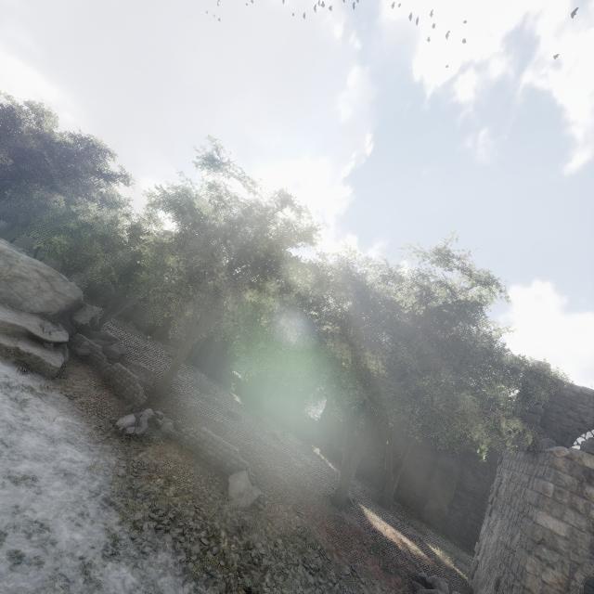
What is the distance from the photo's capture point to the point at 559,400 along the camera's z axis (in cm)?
1397

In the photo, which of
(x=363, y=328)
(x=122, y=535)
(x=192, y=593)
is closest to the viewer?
(x=192, y=593)

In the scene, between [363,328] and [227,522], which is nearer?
[227,522]

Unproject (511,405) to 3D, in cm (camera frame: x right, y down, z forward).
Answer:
(775, 390, 1071)

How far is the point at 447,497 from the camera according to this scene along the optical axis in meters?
20.1

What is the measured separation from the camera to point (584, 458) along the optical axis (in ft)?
29.0

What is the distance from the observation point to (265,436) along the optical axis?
1764cm

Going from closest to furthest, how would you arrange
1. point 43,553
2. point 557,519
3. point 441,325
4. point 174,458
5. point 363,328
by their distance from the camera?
1. point 43,553
2. point 557,519
3. point 174,458
4. point 441,325
5. point 363,328

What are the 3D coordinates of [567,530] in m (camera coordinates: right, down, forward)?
(7.63, 6.58, 8.38)

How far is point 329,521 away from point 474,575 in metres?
6.73

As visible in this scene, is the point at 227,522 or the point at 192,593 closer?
the point at 192,593

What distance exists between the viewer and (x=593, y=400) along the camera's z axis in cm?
1357

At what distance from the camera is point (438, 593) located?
31.2 ft

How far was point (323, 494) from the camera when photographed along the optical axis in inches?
523

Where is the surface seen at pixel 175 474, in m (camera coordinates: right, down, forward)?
(-4.08, 5.99, 10.02)

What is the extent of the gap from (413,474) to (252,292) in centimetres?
1867

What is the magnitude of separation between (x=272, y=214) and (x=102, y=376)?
11216 millimetres

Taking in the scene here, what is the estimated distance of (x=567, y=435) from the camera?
43.8ft

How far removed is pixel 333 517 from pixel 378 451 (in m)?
12.2

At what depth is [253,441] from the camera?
599 inches

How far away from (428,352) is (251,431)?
10.5 m

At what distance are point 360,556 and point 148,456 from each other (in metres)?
8.08

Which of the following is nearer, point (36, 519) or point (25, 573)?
point (25, 573)
